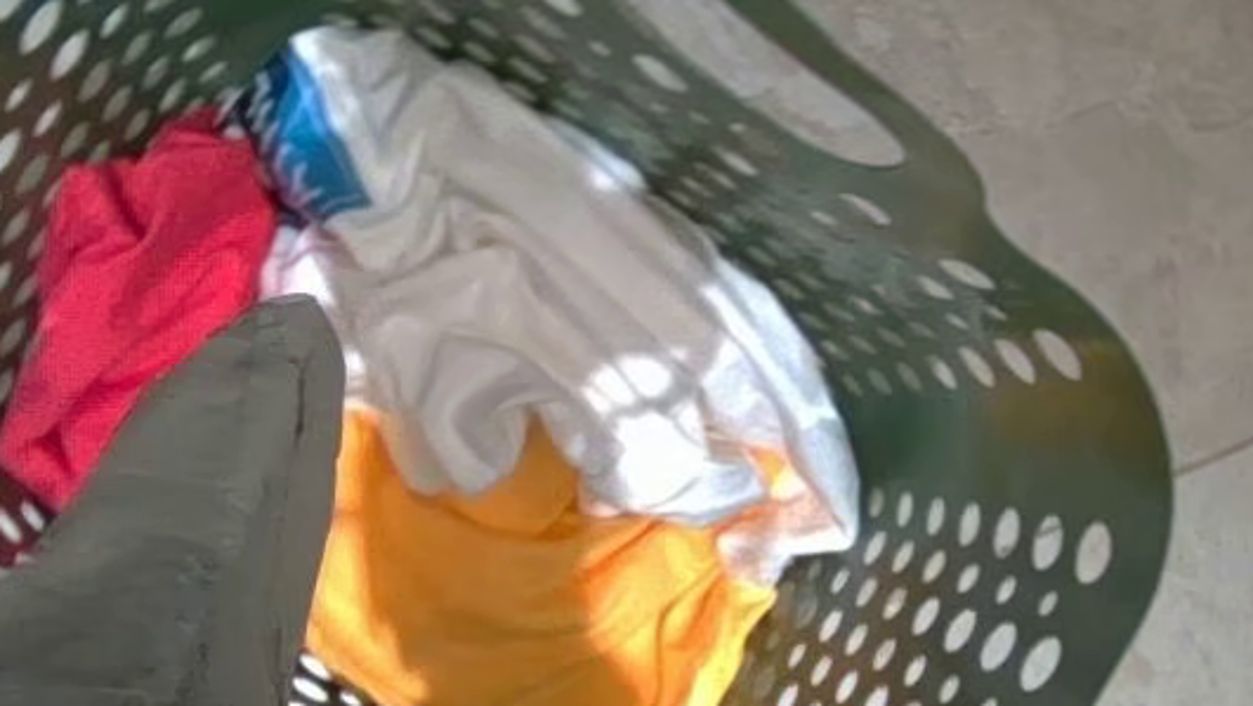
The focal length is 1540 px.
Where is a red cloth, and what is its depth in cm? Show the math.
Position in the image: (163, 220)
Edge pixels: (12, 395), (247, 142)
Apparent size = √((247 - 12)² + (395 - 142)²) = 345 px
Physical size ≈ 12.4 cm
Distance from the camera = focal length × physical size / apparent size = 1540 × 12.4 / 345 = 55.4 cm
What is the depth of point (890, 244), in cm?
49.0
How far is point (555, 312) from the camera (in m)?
0.558
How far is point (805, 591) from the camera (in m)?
0.672
